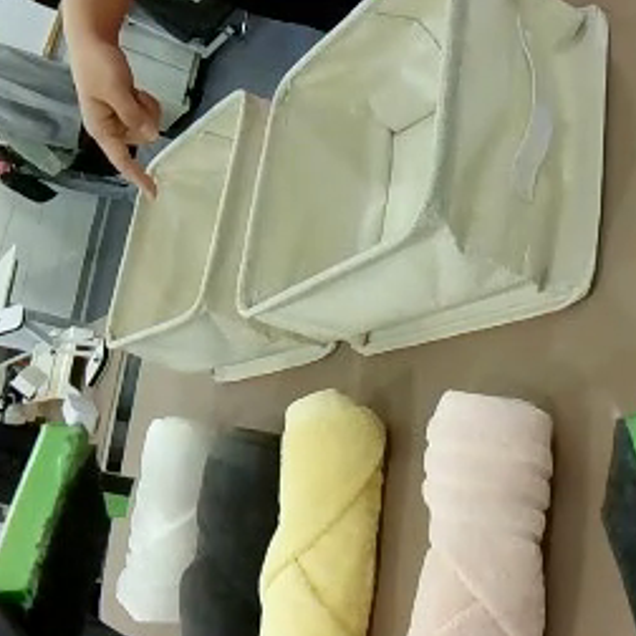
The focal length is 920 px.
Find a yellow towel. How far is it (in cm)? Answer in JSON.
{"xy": [316, 581], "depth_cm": 60.6}
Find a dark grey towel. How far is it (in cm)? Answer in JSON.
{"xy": [238, 498], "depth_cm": 74.4}
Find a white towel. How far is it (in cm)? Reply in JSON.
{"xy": [177, 442], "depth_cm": 89.9}
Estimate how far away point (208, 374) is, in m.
1.029
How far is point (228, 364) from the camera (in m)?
0.925
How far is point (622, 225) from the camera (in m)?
0.542
